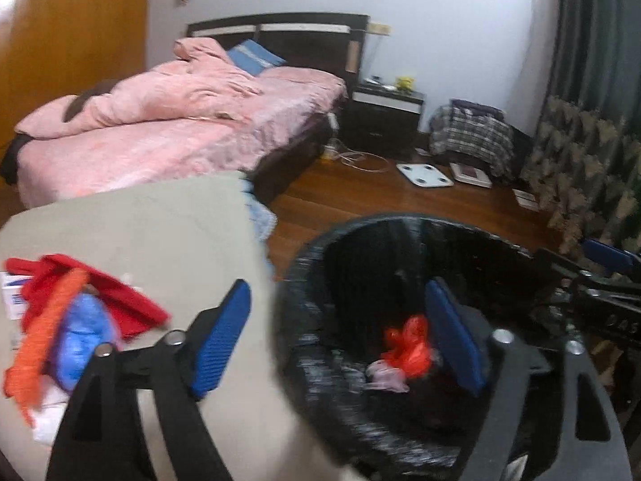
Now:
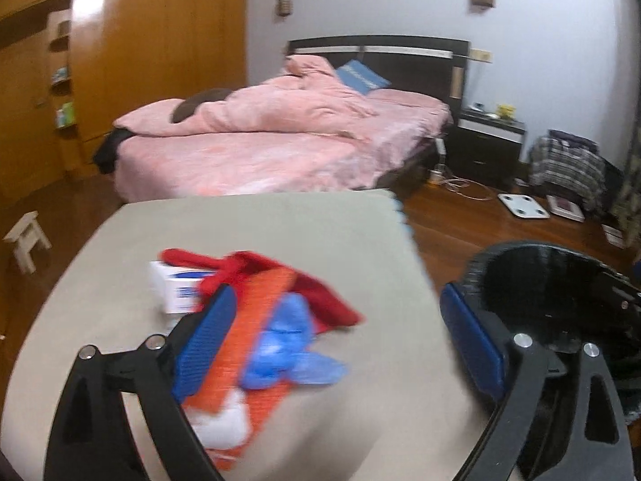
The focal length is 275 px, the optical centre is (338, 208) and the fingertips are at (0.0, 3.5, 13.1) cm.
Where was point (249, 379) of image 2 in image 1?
[64, 380]
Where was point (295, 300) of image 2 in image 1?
[88, 301]
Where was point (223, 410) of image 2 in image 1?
[45, 408]
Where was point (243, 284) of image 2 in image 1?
[53, 287]
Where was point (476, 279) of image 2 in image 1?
[306, 265]
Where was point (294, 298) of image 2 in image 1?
[88, 299]
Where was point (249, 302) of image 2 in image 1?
[50, 305]
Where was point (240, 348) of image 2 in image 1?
[37, 348]
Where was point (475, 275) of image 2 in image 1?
[307, 260]
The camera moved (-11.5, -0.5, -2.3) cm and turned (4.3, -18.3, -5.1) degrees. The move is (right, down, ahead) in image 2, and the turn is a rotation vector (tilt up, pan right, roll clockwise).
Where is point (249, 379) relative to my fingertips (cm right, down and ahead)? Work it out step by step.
Same point in image 1: (64, 380)
Lens distortion: too large to triangulate
Estimated depth ~ 16.7 cm
Right of the camera ~ -6.5 cm
Down from the camera ~ 12.6 cm
From the fingertips = (right, down, depth) - fingertips = (-6.5, 12.6, 16.7) - (0.0, 3.5, 13.1) = (-6.5, 9.1, 3.6) cm
Is that point where the fingertips would close? no
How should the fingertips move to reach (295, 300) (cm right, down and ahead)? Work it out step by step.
Same point in image 1: (88, 301)
Lens distortion: too large to triangulate
Estimated depth ~ 20.8 cm
Right of the camera ~ -3.4 cm
Down from the camera ~ 7.3 cm
From the fingertips = (right, down, depth) - fingertips = (-3.4, 7.3, 20.8) - (0.0, 3.5, 13.1) = (-3.4, 3.8, 7.7) cm
Is that point where the fingertips would close? no
